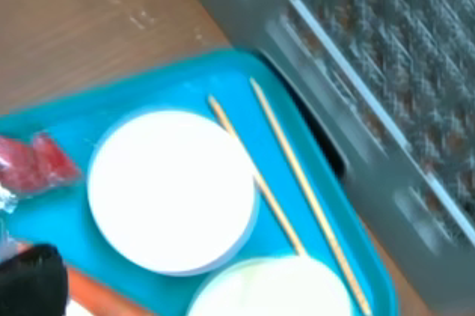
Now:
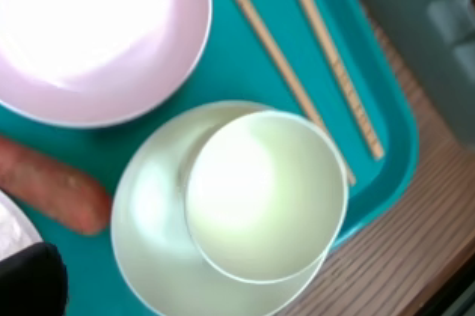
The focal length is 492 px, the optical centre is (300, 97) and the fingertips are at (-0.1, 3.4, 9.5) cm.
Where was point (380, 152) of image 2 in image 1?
[368, 310]
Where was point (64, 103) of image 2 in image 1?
[152, 256]
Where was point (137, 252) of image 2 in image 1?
out of view
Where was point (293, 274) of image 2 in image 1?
out of view
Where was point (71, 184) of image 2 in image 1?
out of view
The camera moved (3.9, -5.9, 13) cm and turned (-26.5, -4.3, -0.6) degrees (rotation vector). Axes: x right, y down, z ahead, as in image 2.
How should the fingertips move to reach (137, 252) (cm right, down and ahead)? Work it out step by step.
In image 1: out of view, so can't triangulate
Estimated depth ≈ 23.8 cm
Right of the camera = (x - centre x) × depth / focal length = (137 - 300) × 23.8 / 492 = -7.9 cm
Down from the camera = (y - centre y) × depth / focal length = (252 - 97) × 23.8 / 492 = 7.5 cm
Offset = (right, down, depth) - fingertips = (-7.9, 7.5, 23.8) - (-0.1, 3.4, 9.5) = (-7.8, 4.1, 14.3) cm
Between the fingers? no
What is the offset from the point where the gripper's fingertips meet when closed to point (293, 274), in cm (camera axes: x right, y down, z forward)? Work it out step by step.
In image 1: out of view, so can't triangulate
Estimated depth ≈ 22.6 cm
Right of the camera = (x - centre x) × depth / focal length = (293 - 300) × 22.6 / 492 = -0.3 cm
Down from the camera = (y - centre y) × depth / focal length = (274 - 97) × 22.6 / 492 = 8.1 cm
Offset = (right, down, depth) - fingertips = (-0.3, 8.1, 22.6) - (-0.1, 3.4, 9.5) = (-0.2, 4.7, 13.1) cm
Between the fingers? no
